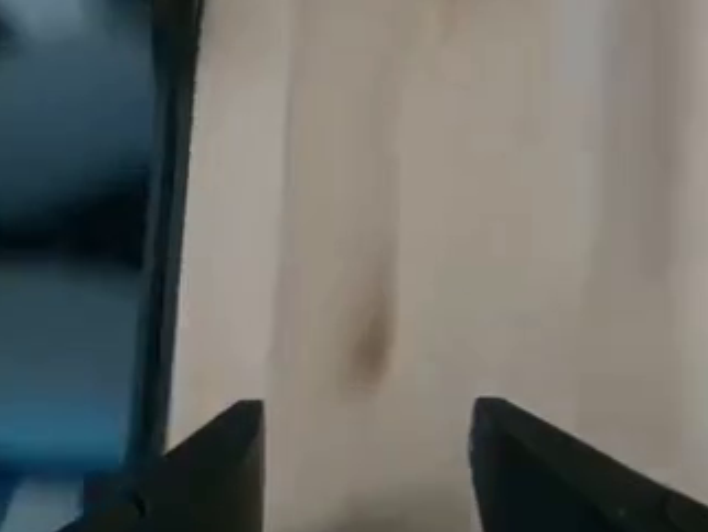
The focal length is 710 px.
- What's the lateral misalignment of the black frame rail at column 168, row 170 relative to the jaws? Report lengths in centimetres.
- 6.6 cm to the left.
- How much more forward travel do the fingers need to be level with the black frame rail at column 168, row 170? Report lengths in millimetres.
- Around 212 mm.
